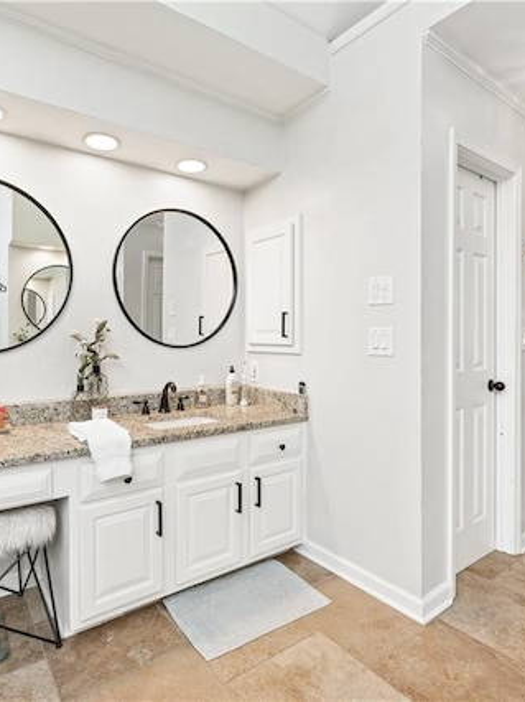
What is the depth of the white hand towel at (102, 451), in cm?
179.8
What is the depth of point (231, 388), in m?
2.736
